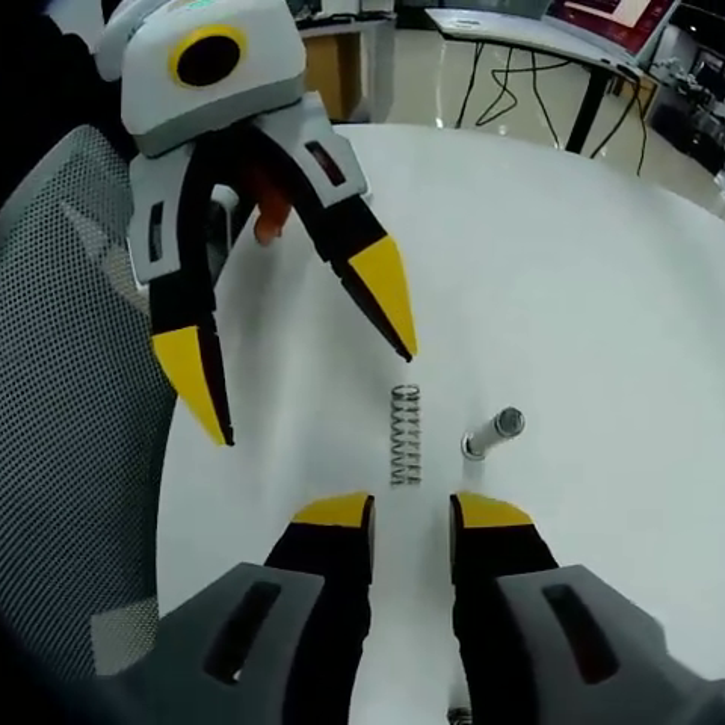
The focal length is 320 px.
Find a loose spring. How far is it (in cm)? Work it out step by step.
Pixel: (405, 432)
Endpoints: (405, 385), (405, 484)
Size in pixels = 484 - 385 = 99 px
Physical size ~ 5.4 cm
Depth = focal length * physical size / size in pixels = 320 * 5.4 / 99 = 17.5 cm
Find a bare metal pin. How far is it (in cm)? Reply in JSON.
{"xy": [491, 431], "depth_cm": 12.0}
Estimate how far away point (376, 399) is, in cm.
17.4
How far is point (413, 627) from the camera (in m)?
0.121
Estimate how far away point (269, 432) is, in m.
0.165
